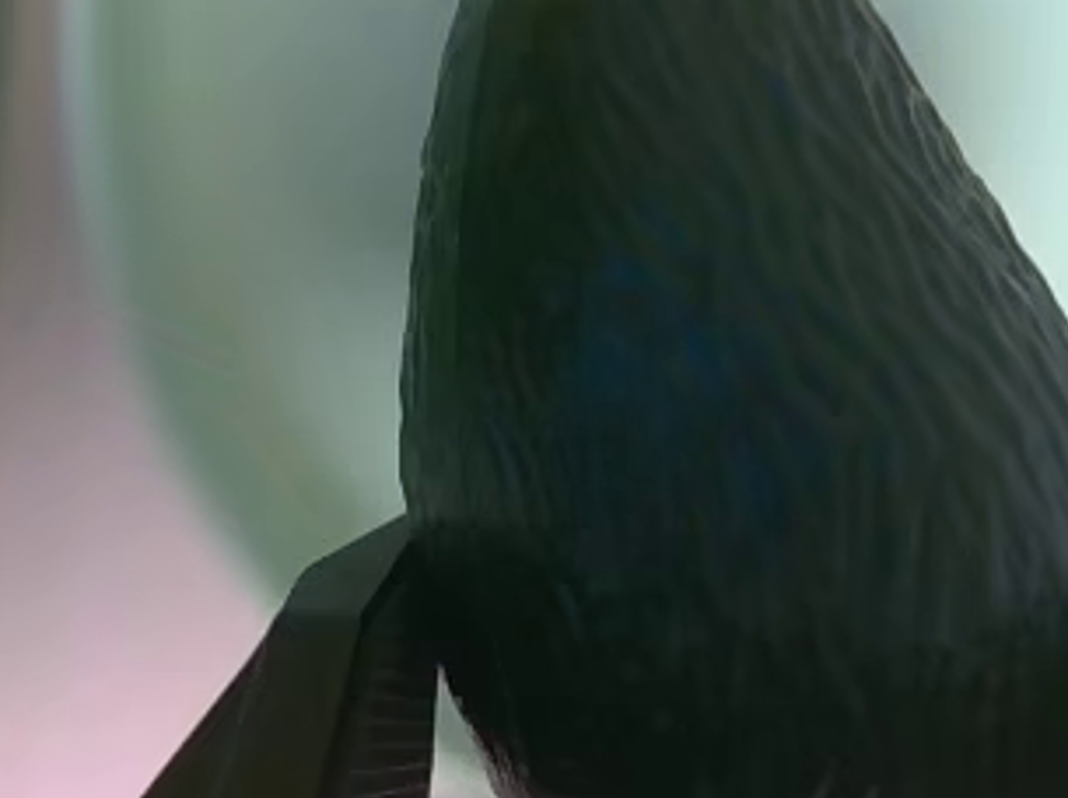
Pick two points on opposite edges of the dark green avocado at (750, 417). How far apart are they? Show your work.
Physical size ≈ 5.0 cm
Endpoints: (429, 611), (1024, 254)
Size in pixels = √((1024 − 429)² + (611 − 254)²) = 694 px
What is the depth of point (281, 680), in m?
0.089
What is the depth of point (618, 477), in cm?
8.7
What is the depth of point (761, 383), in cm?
8.5
